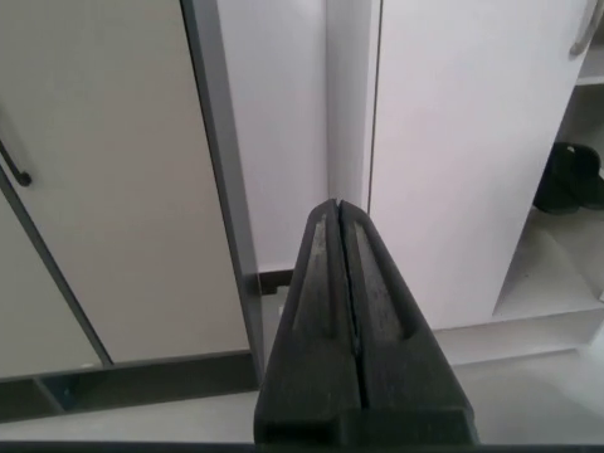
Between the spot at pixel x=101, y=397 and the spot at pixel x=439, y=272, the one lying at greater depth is the spot at pixel x=101, y=397.
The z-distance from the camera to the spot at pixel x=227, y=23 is 538 mm.
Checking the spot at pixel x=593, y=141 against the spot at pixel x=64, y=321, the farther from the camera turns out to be the spot at pixel x=593, y=141.
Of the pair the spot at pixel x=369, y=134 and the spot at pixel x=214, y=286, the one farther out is the spot at pixel x=214, y=286.
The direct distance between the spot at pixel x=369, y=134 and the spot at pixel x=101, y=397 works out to 585 mm.
